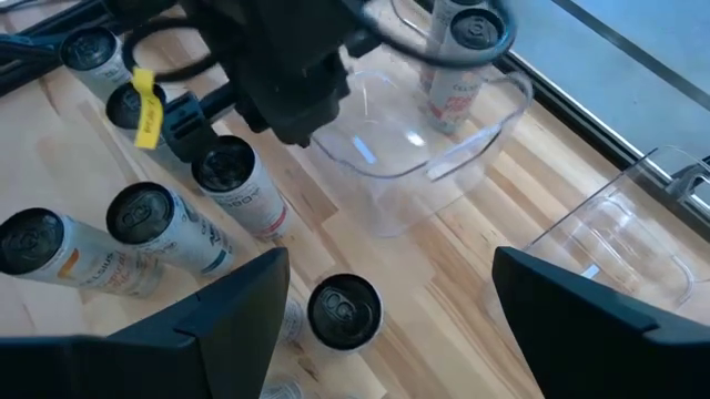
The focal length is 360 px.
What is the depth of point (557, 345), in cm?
7.7
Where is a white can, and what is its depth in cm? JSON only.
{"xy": [474, 32], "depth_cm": 35.7}
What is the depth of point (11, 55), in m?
0.495
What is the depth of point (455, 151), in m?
0.483
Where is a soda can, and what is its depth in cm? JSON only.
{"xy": [230, 173], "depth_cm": 30.4}
